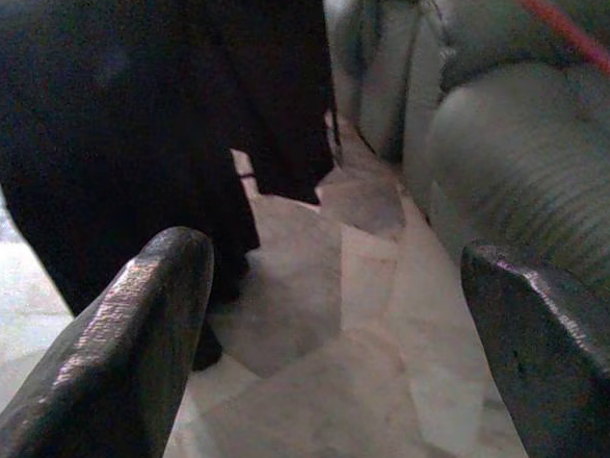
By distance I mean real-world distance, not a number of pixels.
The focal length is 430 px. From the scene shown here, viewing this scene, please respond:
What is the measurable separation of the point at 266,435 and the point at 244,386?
101mm

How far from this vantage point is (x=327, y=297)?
95.3cm

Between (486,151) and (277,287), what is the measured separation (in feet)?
1.72

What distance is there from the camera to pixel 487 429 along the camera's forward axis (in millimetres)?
774

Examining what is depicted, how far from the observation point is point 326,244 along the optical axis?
3.469 ft

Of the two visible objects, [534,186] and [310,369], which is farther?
[310,369]

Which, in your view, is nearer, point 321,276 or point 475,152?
point 475,152

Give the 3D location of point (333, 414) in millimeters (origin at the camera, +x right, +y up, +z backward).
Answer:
(53, -349, -795)

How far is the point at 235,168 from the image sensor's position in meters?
0.79

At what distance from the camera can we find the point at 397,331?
90.0 centimetres

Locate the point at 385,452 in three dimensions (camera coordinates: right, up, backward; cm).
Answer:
(14.3, -39.8, -75.1)

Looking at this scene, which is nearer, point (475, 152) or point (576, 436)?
point (576, 436)

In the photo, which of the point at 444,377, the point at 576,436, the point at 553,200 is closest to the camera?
the point at 576,436

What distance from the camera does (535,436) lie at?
0.07 meters

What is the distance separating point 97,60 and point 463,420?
32.39 inches

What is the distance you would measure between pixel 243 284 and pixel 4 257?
1.945ft

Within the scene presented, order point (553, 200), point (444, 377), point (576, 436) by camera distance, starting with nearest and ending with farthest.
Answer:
point (576, 436)
point (553, 200)
point (444, 377)

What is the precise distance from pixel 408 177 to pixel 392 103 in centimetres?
18.9

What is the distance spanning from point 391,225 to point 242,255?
0.40 meters

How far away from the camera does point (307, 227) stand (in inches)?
43.18

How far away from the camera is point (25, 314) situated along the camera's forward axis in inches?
36.21

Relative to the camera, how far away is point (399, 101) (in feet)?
3.36

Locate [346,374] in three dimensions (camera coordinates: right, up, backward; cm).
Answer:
(8.3, -28.9, -84.4)
